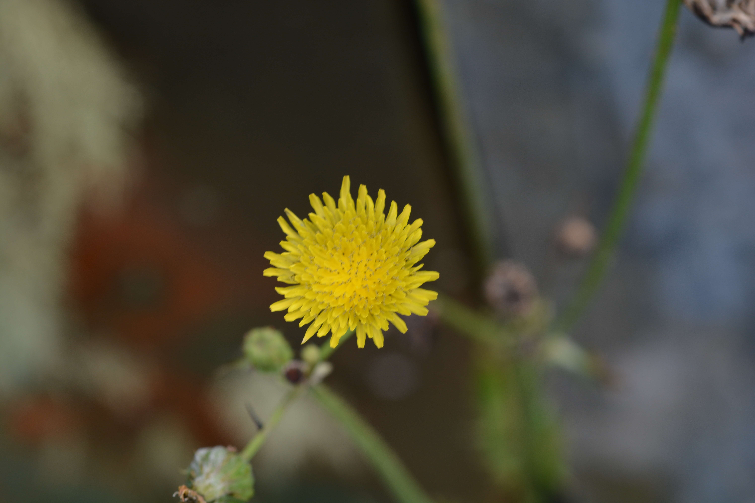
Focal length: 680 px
* **closest to lens, the green flower bud located at (266, 349) or the dried seed head located at (511, 288):** green flower bud
* **the dried seed head located at (511, 288) physical width (inches):** 0.4
